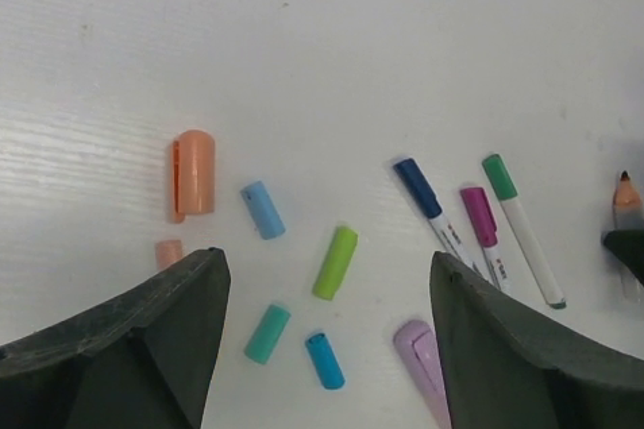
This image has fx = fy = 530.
Can I get the width of the orange pen cap at [192, 186]? Give it in cm. A rough figure will do.
Answer: 2
Find the real distance, not the image one, between the orange pen cap at [192, 186] and the teal cap at [261, 346]. Give it in cm. A rough figure will do.
Answer: 9
Estimate how far the green cap at [494, 169] lies from the blue-capped pen at [408, 169] in the physical scene. Give it in cm. A rough figure will do.
Answer: 7
Nearer to camera: the orange pen cap at [192, 186], or the green cap at [494, 169]?
Answer: orange pen cap
how long is the thing, the orange pen cap at [192, 186]
Give it in cm. A rough figure will do.
Answer: 4
